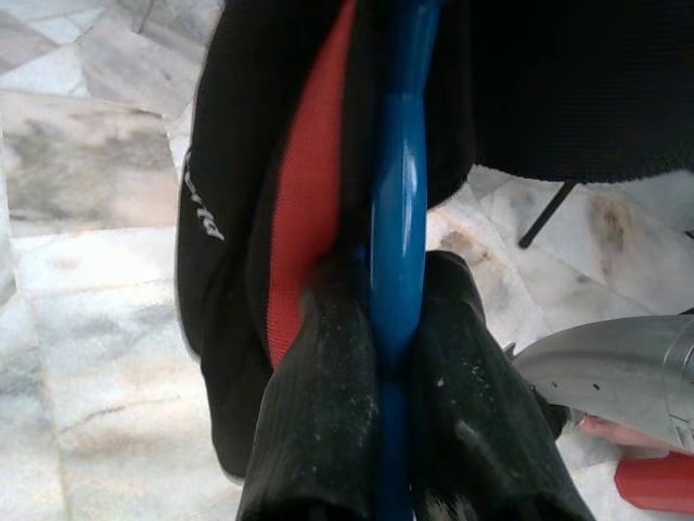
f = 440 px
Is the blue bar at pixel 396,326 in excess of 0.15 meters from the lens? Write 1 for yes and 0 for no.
0
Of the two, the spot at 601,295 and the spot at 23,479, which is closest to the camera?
spot at 23,479
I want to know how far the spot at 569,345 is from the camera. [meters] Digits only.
0.361
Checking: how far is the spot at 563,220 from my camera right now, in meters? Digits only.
1.011
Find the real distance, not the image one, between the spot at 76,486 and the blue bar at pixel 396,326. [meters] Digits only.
0.782
